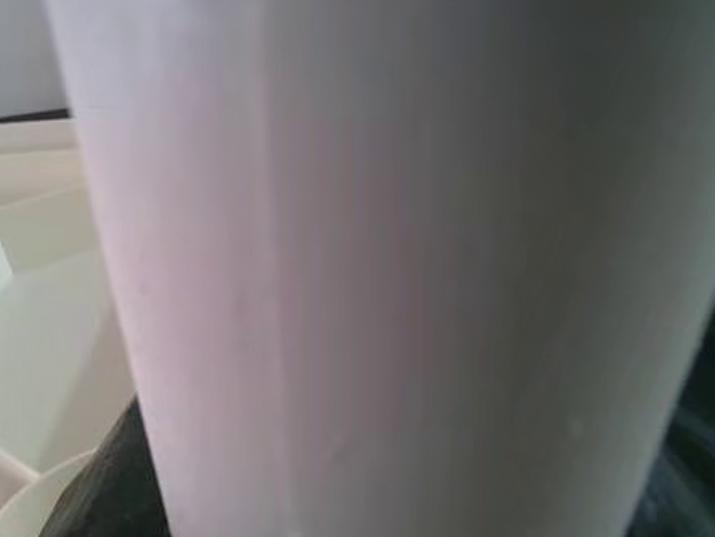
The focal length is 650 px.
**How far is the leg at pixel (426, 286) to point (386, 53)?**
17 millimeters

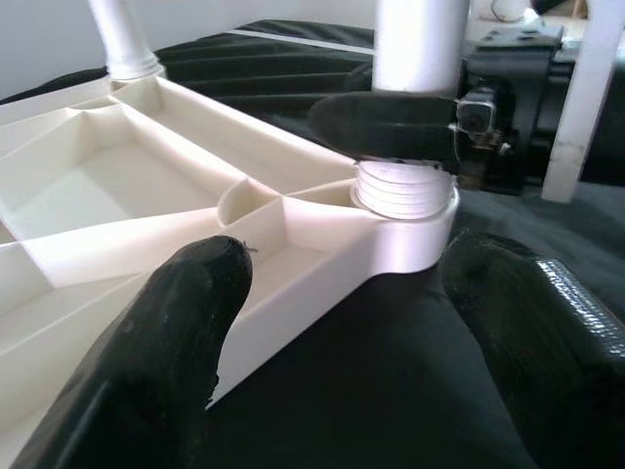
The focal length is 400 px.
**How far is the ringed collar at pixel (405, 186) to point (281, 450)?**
122 millimeters

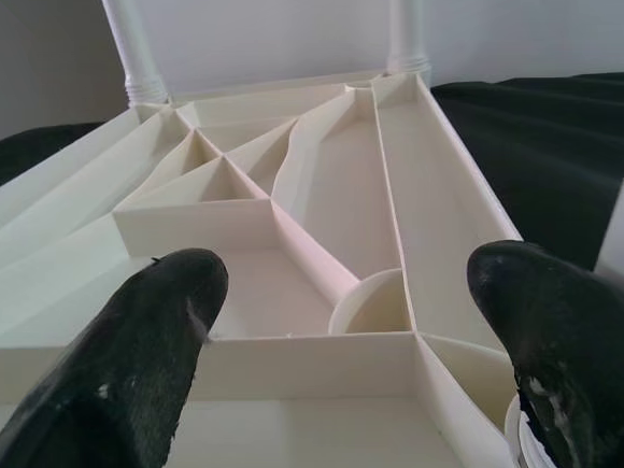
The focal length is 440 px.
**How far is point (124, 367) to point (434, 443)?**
104 millimeters

